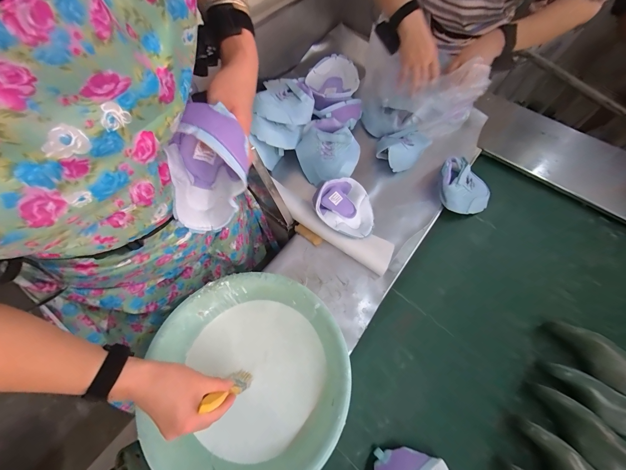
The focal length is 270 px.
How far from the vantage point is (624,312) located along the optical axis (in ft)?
1.898

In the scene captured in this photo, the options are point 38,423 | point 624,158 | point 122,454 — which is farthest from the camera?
point 38,423

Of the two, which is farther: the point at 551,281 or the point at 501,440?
the point at 551,281

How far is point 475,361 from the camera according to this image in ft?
1.780

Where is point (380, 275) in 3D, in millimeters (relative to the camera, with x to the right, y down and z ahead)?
(146, 88, 573)

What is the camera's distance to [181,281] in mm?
484

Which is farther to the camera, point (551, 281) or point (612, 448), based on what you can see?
point (551, 281)

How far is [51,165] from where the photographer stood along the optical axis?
6.77 inches

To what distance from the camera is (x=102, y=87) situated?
6.62 inches

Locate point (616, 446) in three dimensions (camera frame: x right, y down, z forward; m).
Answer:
(0.506, 0.352, 0.444)

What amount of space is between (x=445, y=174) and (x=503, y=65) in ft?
1.003

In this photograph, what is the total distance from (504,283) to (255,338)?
0.564 meters

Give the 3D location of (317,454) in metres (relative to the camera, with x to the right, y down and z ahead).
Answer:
(0.007, 0.298, 0.360)

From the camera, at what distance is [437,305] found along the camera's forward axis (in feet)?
1.918

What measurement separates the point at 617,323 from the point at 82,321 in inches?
40.24

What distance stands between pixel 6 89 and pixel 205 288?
354 mm

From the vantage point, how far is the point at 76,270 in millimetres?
332

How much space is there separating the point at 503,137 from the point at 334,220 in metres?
0.670

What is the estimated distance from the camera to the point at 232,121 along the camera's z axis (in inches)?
11.72

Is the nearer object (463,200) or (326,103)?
(463,200)

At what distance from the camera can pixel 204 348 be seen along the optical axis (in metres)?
0.509

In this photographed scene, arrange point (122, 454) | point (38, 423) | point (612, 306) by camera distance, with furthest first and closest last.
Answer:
point (38, 423), point (612, 306), point (122, 454)

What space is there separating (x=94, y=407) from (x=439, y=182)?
1.484 meters
